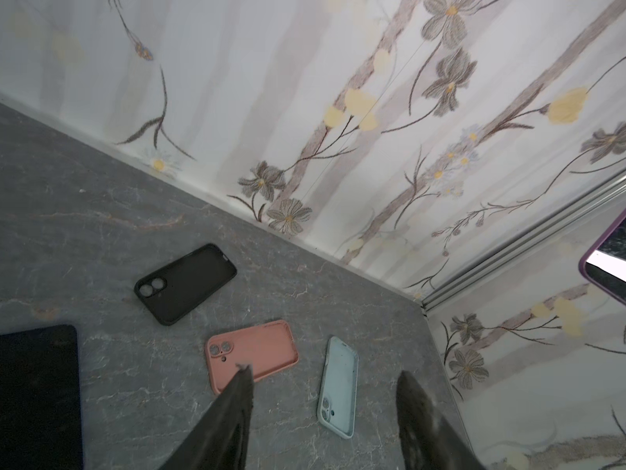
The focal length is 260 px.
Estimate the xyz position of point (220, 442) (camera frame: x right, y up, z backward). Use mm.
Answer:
(-24, -50, -70)

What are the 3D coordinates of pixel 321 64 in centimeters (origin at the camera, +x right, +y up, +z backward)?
(1.6, 27.2, -44.3)

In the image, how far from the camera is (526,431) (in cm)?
60.2

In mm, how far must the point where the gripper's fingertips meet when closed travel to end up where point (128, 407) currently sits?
319

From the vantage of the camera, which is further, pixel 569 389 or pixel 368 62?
pixel 569 389

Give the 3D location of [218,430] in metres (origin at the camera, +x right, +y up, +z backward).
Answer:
(-0.024, -0.047, -0.069)

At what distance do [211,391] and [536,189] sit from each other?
2.680ft

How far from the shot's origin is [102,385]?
0.299 metres

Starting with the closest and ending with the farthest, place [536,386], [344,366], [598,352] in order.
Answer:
[344,366]
[598,352]
[536,386]

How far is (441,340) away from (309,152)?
0.711m

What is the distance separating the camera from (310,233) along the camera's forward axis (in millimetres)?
687

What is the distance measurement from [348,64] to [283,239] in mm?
361

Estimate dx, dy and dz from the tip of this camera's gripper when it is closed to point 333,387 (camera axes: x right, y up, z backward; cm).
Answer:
(3.5, -20.6, -37.8)

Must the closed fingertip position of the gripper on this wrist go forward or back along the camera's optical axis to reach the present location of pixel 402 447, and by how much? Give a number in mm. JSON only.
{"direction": "back", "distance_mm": 27}

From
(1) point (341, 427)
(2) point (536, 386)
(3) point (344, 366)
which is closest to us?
(1) point (341, 427)

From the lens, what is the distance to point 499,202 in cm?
66.6

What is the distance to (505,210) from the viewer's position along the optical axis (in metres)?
0.685

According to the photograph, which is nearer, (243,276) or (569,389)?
(243,276)

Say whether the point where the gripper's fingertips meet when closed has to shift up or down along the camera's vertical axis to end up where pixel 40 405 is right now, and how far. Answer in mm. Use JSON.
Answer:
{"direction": "down", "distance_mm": 100}

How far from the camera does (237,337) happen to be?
418mm

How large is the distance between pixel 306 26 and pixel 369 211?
1.268 ft

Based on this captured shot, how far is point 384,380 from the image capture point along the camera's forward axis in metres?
0.559

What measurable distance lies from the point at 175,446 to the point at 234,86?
488mm

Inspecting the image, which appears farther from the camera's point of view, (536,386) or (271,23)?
(536,386)

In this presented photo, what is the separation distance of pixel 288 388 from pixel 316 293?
0.668 ft

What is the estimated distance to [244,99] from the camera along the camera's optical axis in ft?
1.551

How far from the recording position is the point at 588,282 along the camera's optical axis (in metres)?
0.600
